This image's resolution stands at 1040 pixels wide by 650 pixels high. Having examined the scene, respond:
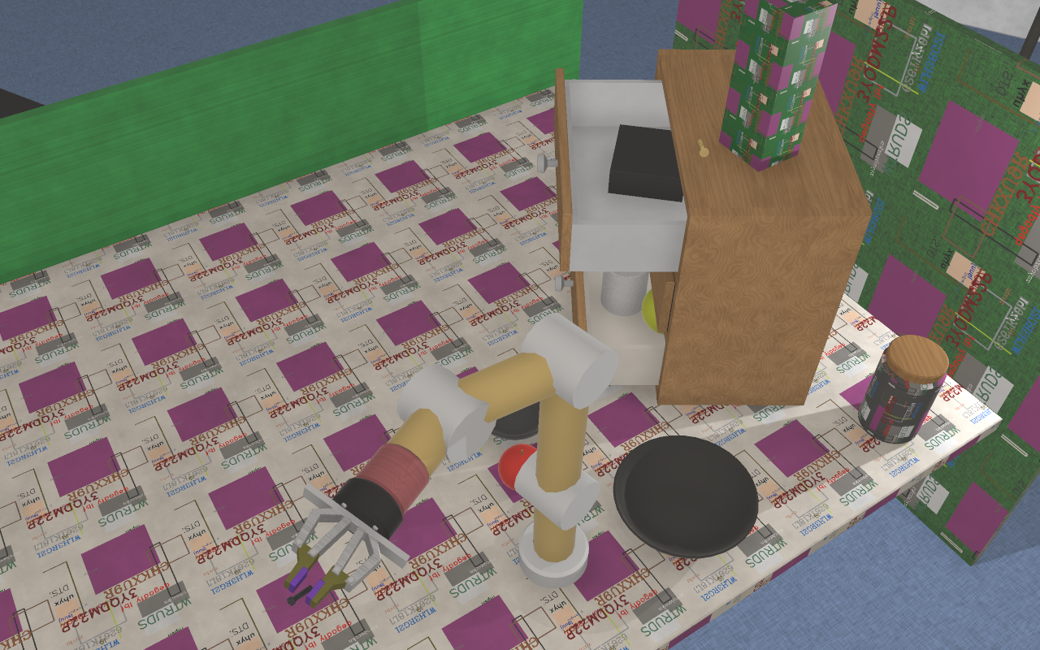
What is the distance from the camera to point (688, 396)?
136.0 cm

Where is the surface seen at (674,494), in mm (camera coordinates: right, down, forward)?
(208, 228, 1263)

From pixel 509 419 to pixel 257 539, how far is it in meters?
0.378

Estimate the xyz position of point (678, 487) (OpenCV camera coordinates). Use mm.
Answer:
(215, 219, 1271)

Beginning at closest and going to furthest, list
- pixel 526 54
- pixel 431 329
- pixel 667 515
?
pixel 667 515
pixel 431 329
pixel 526 54

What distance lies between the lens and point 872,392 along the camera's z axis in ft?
4.260

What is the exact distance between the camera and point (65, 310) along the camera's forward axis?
4.927 ft

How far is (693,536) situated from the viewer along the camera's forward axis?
1.219 metres

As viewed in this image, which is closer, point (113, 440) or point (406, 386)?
point (406, 386)

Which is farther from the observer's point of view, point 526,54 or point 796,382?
point 526,54

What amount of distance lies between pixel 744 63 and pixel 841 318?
0.542 m

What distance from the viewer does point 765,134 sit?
113.3 cm

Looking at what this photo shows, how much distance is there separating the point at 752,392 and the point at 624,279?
25.2 cm

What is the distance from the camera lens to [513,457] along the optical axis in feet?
4.065

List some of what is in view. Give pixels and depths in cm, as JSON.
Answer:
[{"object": "bowl", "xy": [686, 496], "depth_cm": 126.1}]

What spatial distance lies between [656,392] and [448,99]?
77.4 cm

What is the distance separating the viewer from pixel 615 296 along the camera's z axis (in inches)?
57.01

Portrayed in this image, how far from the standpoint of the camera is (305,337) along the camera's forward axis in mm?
1464
